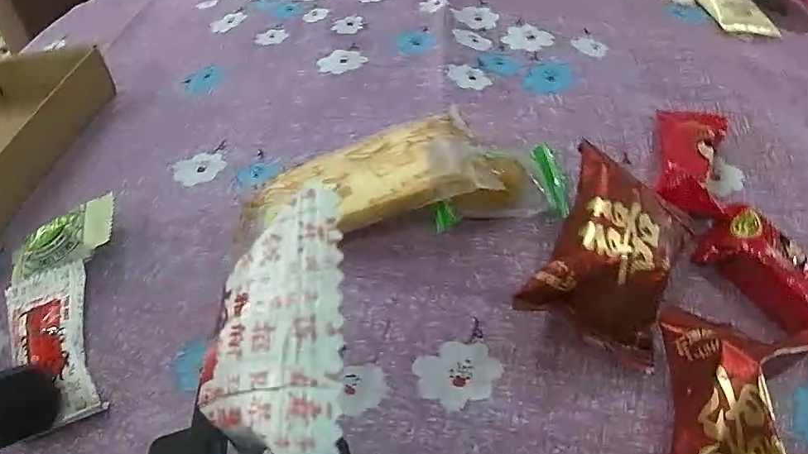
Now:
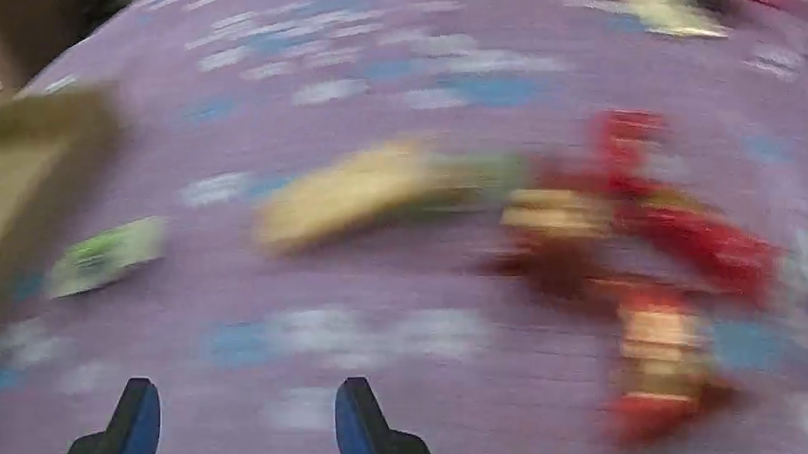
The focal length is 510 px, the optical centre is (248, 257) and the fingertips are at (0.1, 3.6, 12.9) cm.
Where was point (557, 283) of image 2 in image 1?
[599, 322]
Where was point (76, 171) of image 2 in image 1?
[57, 141]
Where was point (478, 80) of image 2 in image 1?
[508, 61]
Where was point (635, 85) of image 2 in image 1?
[686, 83]
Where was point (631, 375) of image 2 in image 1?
[683, 450]
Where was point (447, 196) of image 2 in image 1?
[467, 196]
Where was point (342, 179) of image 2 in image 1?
[345, 166]
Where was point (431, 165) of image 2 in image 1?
[450, 157]
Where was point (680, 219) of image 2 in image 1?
[755, 251]
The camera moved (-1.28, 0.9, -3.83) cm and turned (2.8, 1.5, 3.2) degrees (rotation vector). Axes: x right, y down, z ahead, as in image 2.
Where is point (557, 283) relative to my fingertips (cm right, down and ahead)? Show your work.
Match in image 1: (599, 322)
Lens distortion: large, but it has little effect on this depth
With the camera's turn undone = (599, 322) rotated by (-2.8, -1.5, -3.2) degrees = (586, 327)
Disparity in y = 327 - 283 = 44 px
Pixels from centre = 327 - 257 = 70 px
Depth = (focal length * move down - pixels from centre * move ahead) / disparity = (510 * 0.9 - 70 * (-3.83)) / 44 = (459 - (-268.1)) / 44 = 727.1 / 44 = 16.5 cm
Right of the camera: about 11.5 cm
Down from the camera: about 1.0 cm
From the fingertips = (right, down, depth) - fingertips = (11.5, 1.0, 16.5) - (0.1, 3.6, 12.9) = (11.4, -2.6, 3.6) cm
Would closing now pinch that exact spot? no
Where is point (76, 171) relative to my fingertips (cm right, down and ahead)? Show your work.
Match in image 1: (57, 141)
Lens distortion: too large to triangulate
Depth by eye: about 31.0 cm
Right of the camera: about -11.0 cm
Down from the camera: about -5.5 cm
From the fingertips = (right, down, depth) - fingertips = (-11.0, -5.5, 31.0) - (0.1, 3.6, 12.9) = (-11.1, -9.1, 18.1) cm
Would closing now pinch that exact spot? no
